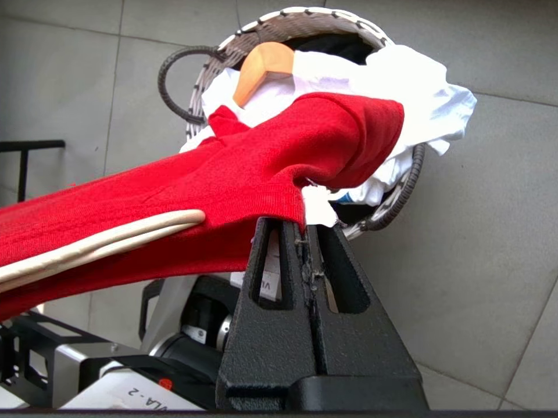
how far is the point at x=81, y=108 from the point at x=89, y=33 in real life
Give it in inches. Digits only.
9.2
i need the depth for the point at x=505, y=265
Give it in inches. Digits only.
31.6
is the point at x=81, y=108 behind the point at x=449, y=378 depth-wise
yes
Say the depth of the point at x=556, y=85. Give it in inches. Digits only.
28.6
